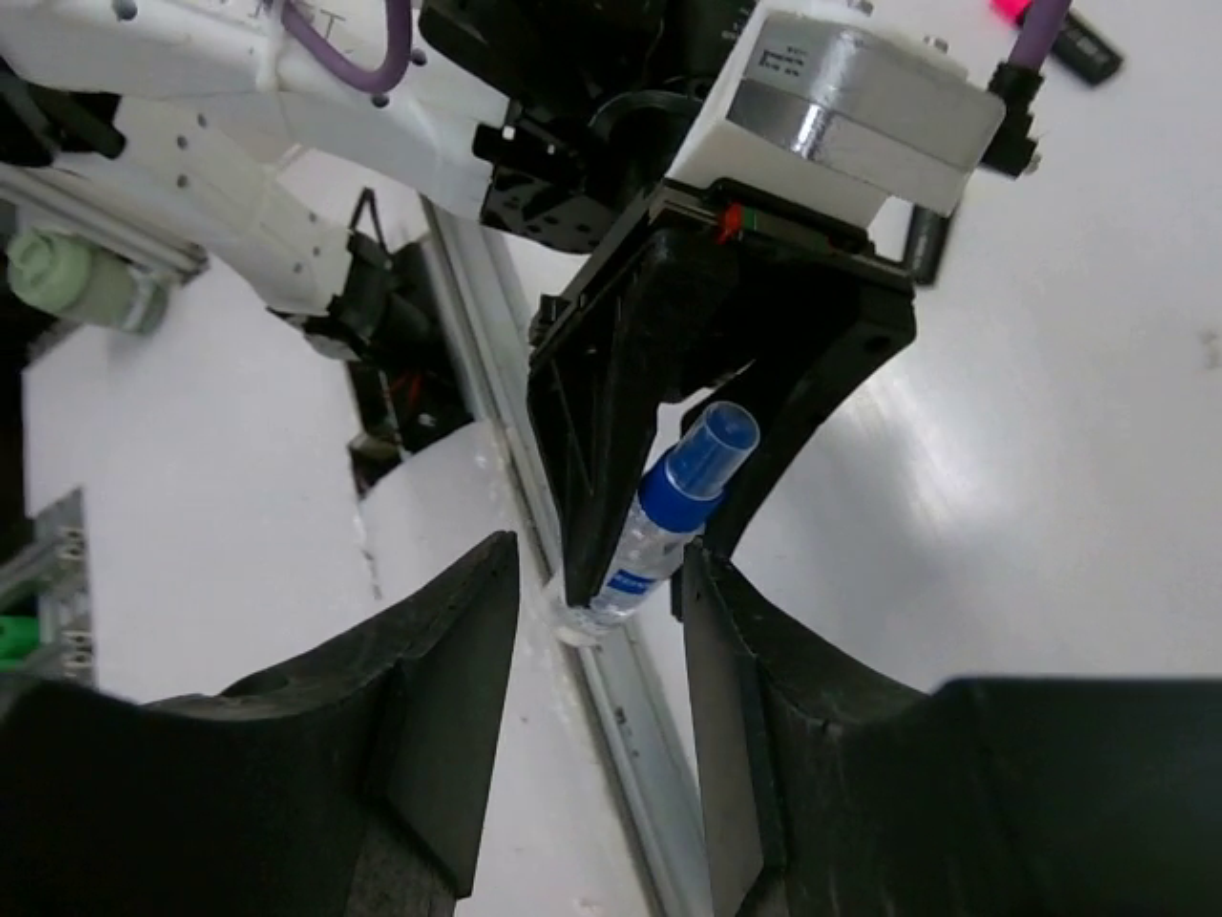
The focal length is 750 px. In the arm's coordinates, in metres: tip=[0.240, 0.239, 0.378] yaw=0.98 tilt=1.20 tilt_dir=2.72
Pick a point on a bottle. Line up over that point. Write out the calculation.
Bottle: at (680, 491)
Where the gripper would land: (842, 638)
Error right in the picture ≈ -0.003 m
Error up in the picture ≈ 0.027 m
Picture right, in the arm's axes = (cos(yaw), sin(yaw)) = (cos(0.98), sin(0.98)) = (0.557, 0.830)
Picture up, in the arm's axes = (-sin(yaw), cos(yaw)) = (-0.830, 0.557)
Move = error right × picture right + error up × picture up = -0.003 × (0.557, 0.830) + 0.027 × (-0.830, 0.557) = (-0.024, 0.013) m
Target = tip + move = (0.240, 0.239) + (-0.024, 0.013) = (0.216, 0.252) m
Distance to move = √((-0.024)² + 0.013²) = 0.027 m
Lined up before moving (within 0.02 m)? 0.027 ≥ 0.02, so no
